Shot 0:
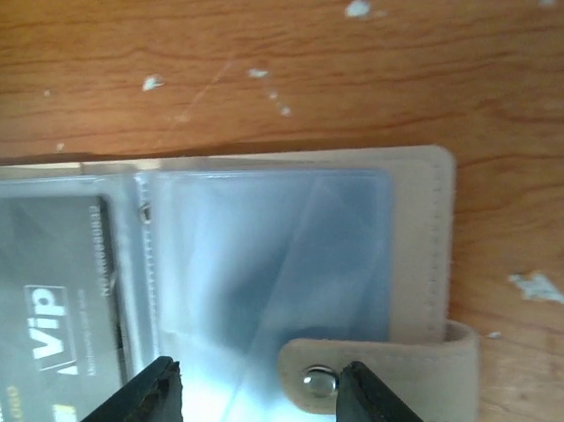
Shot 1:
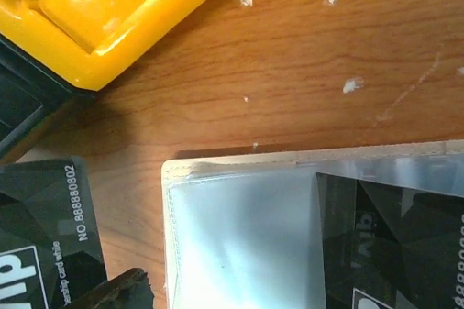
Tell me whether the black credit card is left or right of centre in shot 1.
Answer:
right
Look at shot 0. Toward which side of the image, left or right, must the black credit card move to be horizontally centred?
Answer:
right
